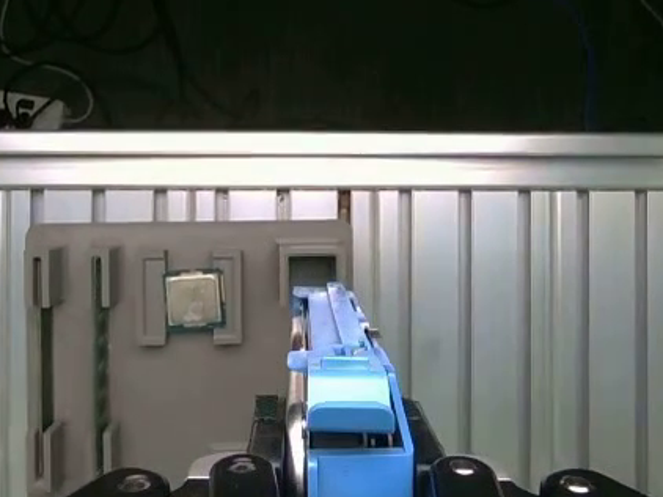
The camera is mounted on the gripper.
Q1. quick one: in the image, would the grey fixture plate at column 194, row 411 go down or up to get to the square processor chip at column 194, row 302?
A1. up

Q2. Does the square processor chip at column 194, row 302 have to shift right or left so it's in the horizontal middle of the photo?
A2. right

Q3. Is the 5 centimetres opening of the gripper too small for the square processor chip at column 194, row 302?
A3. no

